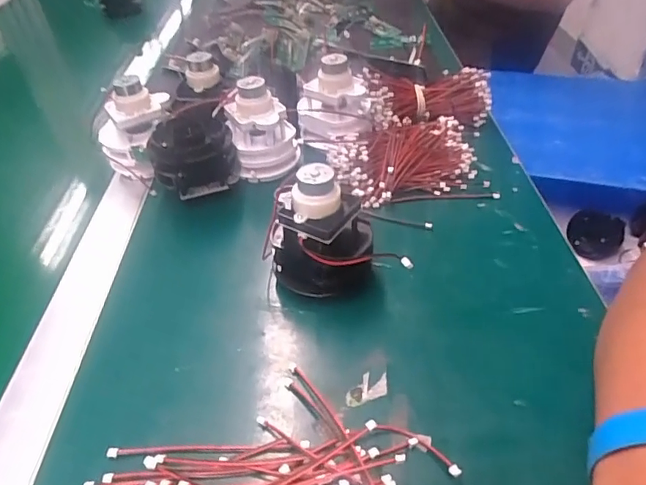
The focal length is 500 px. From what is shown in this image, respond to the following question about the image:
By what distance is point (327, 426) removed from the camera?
0.905 feet

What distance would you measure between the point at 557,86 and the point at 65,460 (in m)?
1.023

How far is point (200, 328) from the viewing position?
1.086 feet

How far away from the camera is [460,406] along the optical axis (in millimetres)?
282

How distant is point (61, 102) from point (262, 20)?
2.543 feet

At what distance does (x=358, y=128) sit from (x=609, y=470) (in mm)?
337

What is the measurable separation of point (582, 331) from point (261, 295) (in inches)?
8.40

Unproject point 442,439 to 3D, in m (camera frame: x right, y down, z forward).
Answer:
(0.064, 0.106, 0.269)

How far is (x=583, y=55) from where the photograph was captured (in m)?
2.419

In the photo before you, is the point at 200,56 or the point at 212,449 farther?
the point at 200,56

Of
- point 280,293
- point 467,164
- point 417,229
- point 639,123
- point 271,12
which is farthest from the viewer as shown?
point 639,123

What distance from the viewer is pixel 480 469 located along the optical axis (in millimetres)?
258

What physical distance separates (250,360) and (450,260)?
164 millimetres

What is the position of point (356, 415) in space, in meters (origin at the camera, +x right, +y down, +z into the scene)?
(0.019, 0.097, 0.283)

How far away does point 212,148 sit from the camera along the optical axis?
40.4 cm

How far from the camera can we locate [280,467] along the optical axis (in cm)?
25.8

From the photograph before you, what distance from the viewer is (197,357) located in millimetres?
317

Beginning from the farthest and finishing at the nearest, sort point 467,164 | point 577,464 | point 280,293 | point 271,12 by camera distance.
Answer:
point 271,12, point 467,164, point 280,293, point 577,464

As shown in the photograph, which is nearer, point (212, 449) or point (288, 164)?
point (212, 449)

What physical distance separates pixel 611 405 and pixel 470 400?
2.74 inches

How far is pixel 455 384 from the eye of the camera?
0.292 metres

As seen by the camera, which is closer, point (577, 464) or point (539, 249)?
point (577, 464)

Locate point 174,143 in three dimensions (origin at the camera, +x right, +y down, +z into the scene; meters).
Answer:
(-0.121, -0.081, 0.409)
